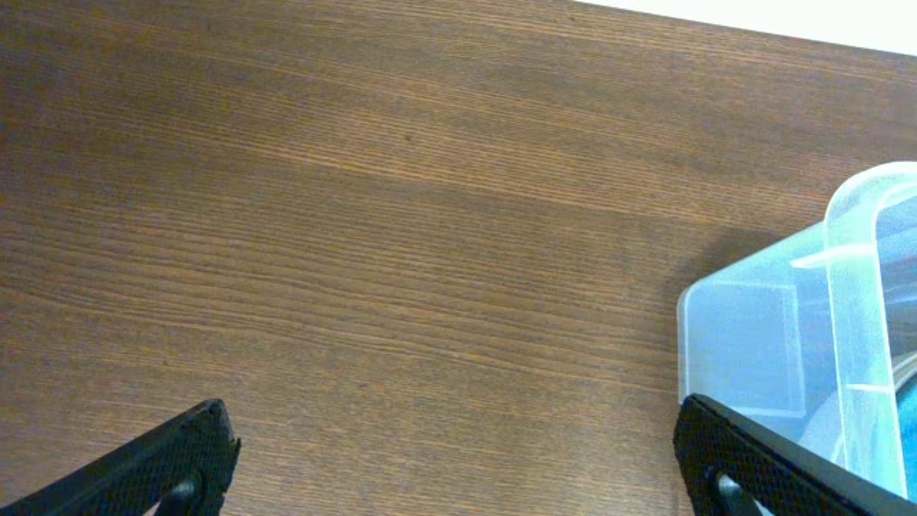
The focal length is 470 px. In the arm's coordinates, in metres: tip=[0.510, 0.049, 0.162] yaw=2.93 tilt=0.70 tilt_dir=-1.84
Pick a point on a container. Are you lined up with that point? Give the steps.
Container: pixel (797, 321)
Going straight down, the gripper lands at: (442, 391)
Offset right in the image ≈ 0.213 m
Offset up in the image ≈ 0.041 m
Image right, in the arm's axes = (cos(yaw), sin(yaw)) = (cos(2.93), sin(2.93)) = (-0.978, 0.210)
Image up, in the arm's axes = (-sin(yaw), cos(yaw)) = (-0.210, -0.978)
Move = offset right × image right + offset up × image up = 0.213 × (-0.978, 0.210) + 0.041 × (-0.210, -0.978) = (-0.217, 0.005) m
Goal = tip + move = (0.510, 0.049) + (-0.217, 0.005) = (0.293, 0.054) m
Length of the move = √((-0.217)² + 0.005²) = 0.217 m
Lined up (within 0.02 m)? 0.217 ≥ 0.02, so no
